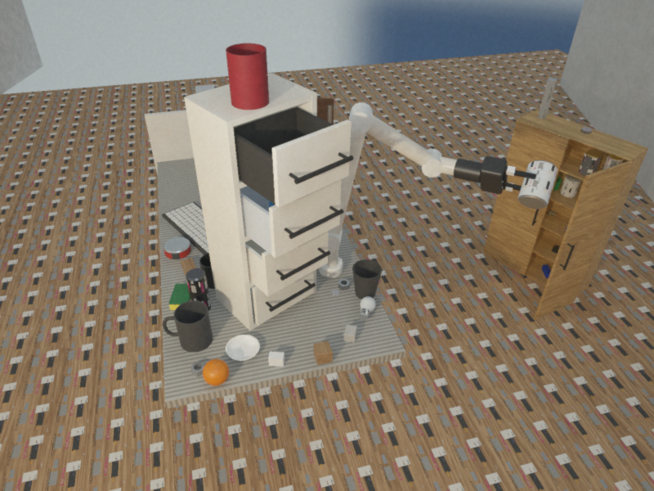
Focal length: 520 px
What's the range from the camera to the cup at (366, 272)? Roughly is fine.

about 1.6 meters

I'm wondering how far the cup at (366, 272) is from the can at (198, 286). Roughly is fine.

about 0.5 meters

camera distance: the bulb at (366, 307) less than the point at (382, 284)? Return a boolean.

true

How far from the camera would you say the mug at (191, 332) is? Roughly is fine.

about 1.3 meters

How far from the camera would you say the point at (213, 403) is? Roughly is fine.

about 2.3 meters

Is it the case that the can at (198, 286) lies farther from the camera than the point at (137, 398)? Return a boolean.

false

